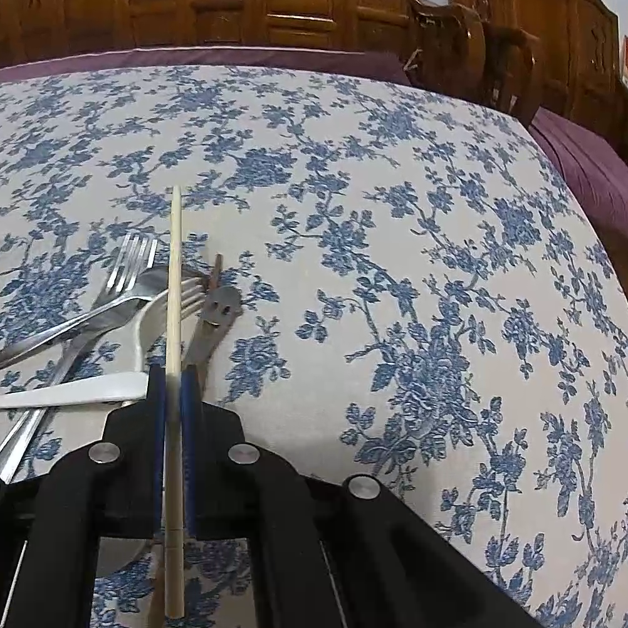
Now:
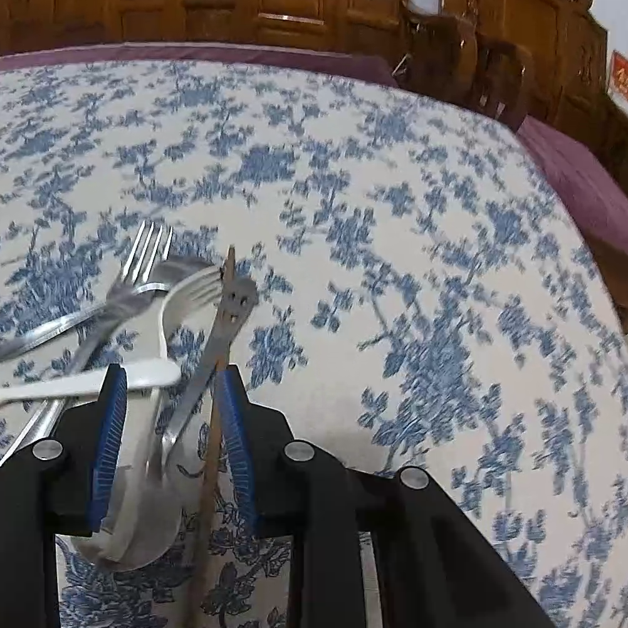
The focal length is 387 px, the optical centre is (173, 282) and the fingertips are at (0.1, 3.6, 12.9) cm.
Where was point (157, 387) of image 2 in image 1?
[129, 400]
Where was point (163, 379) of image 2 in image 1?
[134, 391]
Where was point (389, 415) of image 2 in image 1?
[375, 431]
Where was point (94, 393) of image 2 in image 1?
[72, 404]
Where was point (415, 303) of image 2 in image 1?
[411, 310]
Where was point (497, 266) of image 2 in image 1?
[505, 268]
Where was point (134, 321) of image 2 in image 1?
[117, 332]
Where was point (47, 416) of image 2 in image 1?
[28, 425]
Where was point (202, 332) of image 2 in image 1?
[182, 343]
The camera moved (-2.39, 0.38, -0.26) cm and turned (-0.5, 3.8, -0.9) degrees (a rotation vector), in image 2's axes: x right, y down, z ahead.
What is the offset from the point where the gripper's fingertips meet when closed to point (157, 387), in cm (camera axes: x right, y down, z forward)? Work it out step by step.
Match in image 1: (129, 400)
Lens distortion: small
With the camera's turn undone = (129, 400) rotated by (0.5, -3.8, 0.9) degrees = (101, 397)
Shift in x = 101 − 157 = -56 px
Pixels from centre = 101 − 173 = -72 px
Depth = (focal length × move right − pixels from centre × move ahead) / shift = (387 × (-2.39) − (-72) × (-0.26)) / (-56) = (-924.93 − 18.72) / (-56) = -943.65 / (-56) = 16.9 cm
Right of the camera = (x − centre x) × depth / focal length = (157 − 173) × 16.9 / 387 = -0.7 cm
Down from the camera = (y − centre y) × depth / focal length = (387 − 282) × 16.9 / 387 = 4.6 cm
Offset = (right, down, depth) − fingertips = (-0.7, 4.6, 16.9) − (0.1, 3.6, 12.9) = (-0.8, 1.0, 4.0) cm
Is that point where the fingertips would close? no
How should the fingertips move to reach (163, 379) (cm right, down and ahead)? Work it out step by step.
Match in image 1: (134, 391)
Lens distortion: small
With the camera's turn undone = (134, 391) rotated by (0.5, -3.8, 0.9) degrees = (106, 388)
Shift in x = 106 − 163 = -57 px
Pixels from centre = 106 − 173 = -67 px
Depth = (focal length × move right − pixels from centre × move ahead) / shift = (387 × (-2.39) − (-67) × (-0.26)) / (-57) = (-924.93 − 17.42) / (-57) = -942.35 / (-57) = 16.5 cm
Right of the camera = (x − centre x) × depth / focal length = (163 − 173) × 16.5 / 387 = -0.4 cm
Down from the camera = (y − centre y) × depth / focal length = (379 − 282) × 16.5 / 387 = 4.1 cm
Offset = (right, down, depth) − fingertips = (-0.4, 4.1, 16.5) − (0.1, 3.6, 12.9) = (-0.5, 0.5, 3.6) cm
Is that point where the fingertips would close? no
